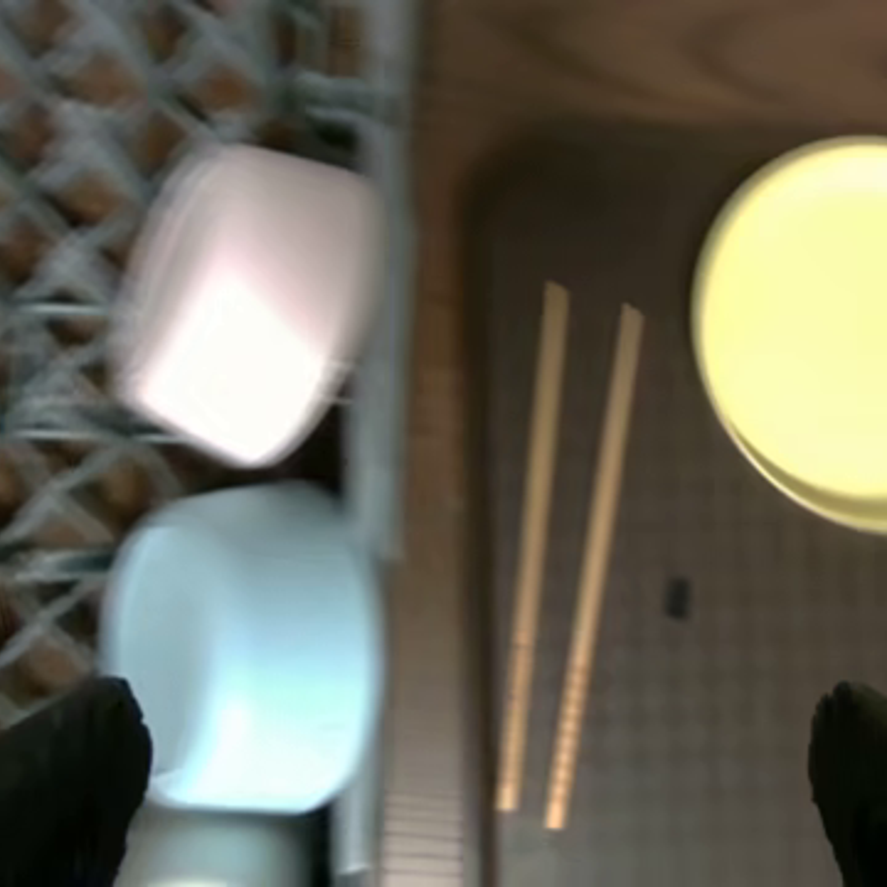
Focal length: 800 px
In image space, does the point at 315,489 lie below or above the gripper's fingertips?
above
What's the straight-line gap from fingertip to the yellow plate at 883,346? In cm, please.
36.4cm
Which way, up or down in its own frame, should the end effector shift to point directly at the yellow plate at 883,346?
down
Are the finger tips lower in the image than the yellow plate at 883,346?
yes
